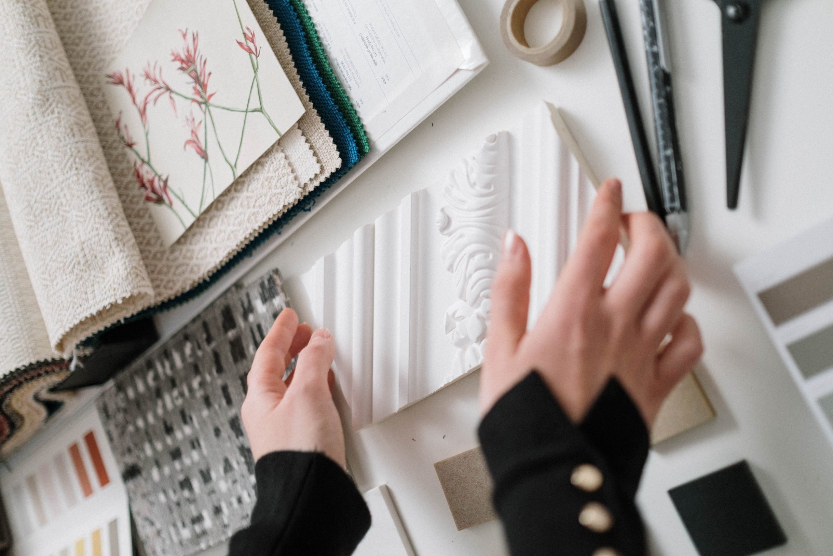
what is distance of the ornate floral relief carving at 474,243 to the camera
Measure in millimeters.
Around 348 millimeters
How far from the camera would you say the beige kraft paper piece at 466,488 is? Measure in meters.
Around 0.366 meters
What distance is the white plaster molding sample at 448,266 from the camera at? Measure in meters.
Around 0.359 meters
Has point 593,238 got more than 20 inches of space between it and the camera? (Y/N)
N
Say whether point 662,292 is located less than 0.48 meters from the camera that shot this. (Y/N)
Y
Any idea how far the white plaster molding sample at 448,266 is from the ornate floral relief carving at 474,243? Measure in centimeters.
Around 2.0 centimeters
